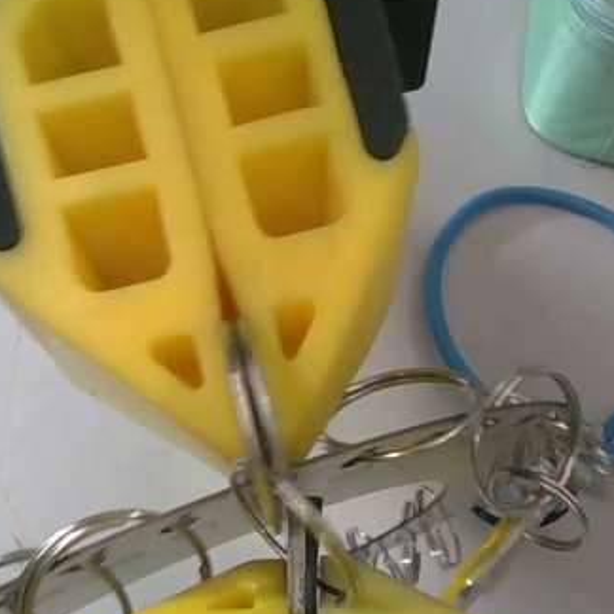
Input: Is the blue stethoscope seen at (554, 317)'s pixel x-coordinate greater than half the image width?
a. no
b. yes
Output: b
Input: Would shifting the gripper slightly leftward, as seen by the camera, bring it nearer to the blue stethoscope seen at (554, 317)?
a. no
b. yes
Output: a
